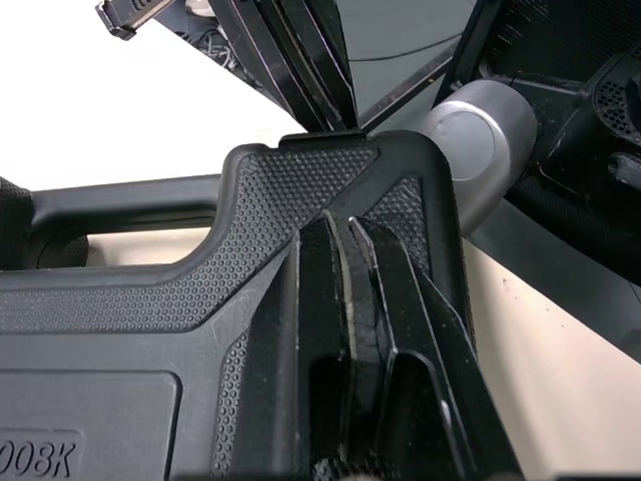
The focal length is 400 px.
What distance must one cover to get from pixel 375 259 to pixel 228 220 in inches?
2.20

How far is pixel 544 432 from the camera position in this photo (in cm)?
12.6

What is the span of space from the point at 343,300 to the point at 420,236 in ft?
0.152

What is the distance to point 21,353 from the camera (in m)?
0.105

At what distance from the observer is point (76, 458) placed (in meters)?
0.090

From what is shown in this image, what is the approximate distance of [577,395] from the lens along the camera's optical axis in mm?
129

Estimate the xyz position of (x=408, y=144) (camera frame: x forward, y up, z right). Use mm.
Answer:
(114, 27, 25)

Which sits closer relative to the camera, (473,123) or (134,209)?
(134,209)

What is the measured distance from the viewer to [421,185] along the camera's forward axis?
109 millimetres

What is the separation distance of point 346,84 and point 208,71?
17.7cm

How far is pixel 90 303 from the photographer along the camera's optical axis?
0.109 m

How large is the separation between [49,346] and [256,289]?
59 millimetres

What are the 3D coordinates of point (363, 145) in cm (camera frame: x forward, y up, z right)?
(11.6, 2.8, 1.2)

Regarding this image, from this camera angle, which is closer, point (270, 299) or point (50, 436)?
point (270, 299)

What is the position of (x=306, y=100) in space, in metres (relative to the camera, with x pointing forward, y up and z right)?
(0.122, 0.043, -0.004)

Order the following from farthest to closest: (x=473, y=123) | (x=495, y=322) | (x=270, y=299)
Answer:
1. (x=473, y=123)
2. (x=495, y=322)
3. (x=270, y=299)

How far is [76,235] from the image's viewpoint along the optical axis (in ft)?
0.531

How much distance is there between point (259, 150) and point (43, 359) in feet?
0.270

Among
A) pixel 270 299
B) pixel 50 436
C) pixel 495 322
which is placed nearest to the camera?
pixel 270 299

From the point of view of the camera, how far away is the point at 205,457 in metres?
0.085

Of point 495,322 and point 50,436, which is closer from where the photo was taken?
point 50,436

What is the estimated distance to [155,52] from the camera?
29.0cm
